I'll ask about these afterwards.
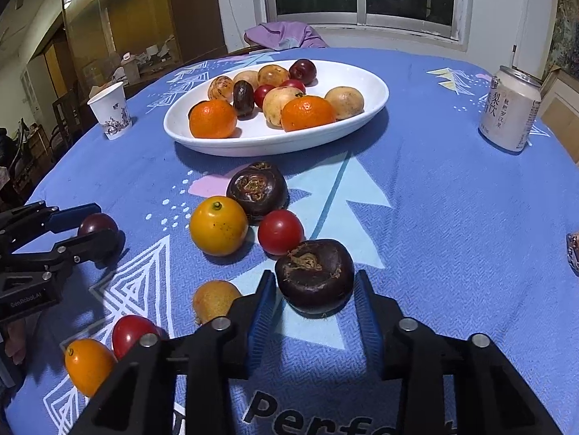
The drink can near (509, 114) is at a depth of 19.0 cm.
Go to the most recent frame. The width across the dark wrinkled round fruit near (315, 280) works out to 3.9 cm.
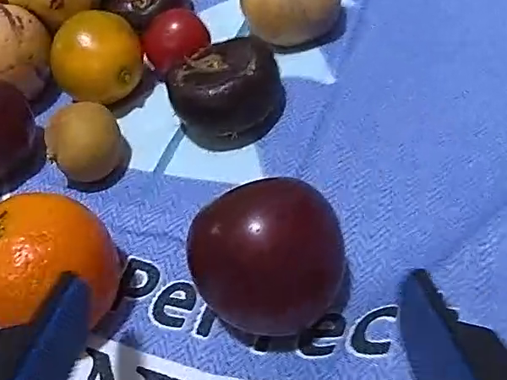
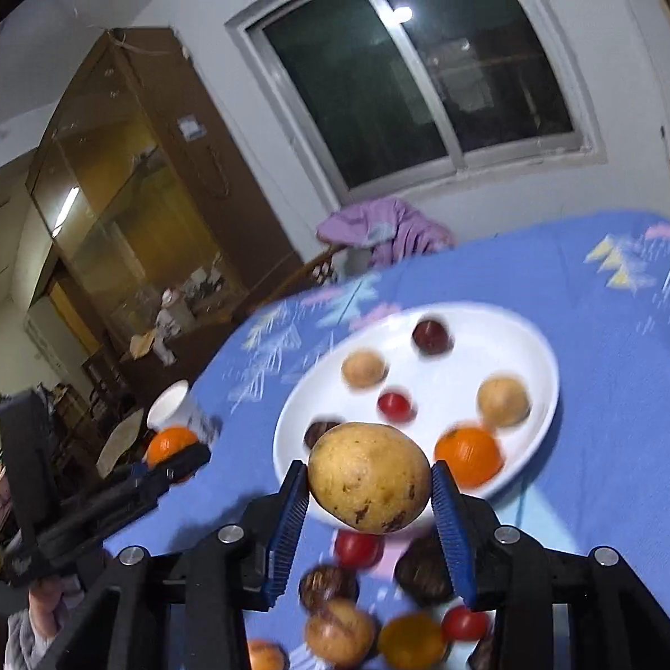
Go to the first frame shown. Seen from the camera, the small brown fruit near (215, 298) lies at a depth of 10.9 cm.
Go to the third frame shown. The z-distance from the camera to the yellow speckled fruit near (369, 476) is 10.5 cm.
